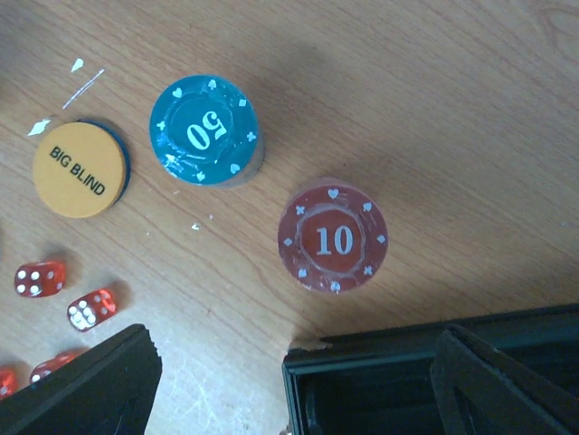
> If the photo were cut along a vertical line running between the red die @ x=37, y=280 and the blue chip @ x=204, y=129, which piece would hold the red die @ x=37, y=280, the right or left one?
Left.
> Viewed upside down, would the red die @ x=37, y=280 look higher in the photo than the blue chip @ x=204, y=129?
Yes.
> If a hook dragged the red die @ x=37, y=280 horizontally until it reached the nearer side edge of the picture, would it move right or left?
Left.
